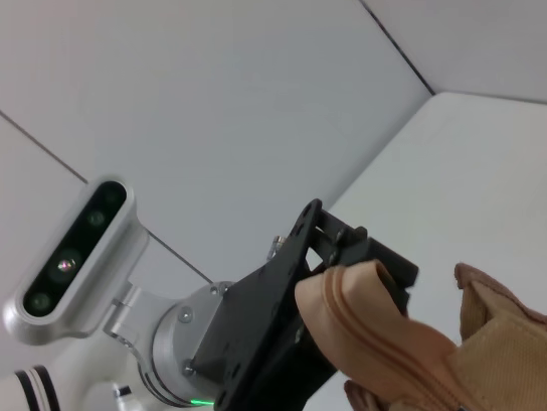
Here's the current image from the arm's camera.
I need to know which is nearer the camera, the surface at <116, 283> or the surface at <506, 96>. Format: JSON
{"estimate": "surface at <116, 283>"}
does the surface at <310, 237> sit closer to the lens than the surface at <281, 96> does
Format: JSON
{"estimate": true}
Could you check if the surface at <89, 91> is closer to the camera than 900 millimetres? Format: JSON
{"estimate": true}
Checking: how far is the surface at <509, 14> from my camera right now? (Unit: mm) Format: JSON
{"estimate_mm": 574}
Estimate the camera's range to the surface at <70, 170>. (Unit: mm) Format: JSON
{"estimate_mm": 726}
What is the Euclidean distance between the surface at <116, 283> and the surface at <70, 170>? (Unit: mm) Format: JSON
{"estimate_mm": 430}
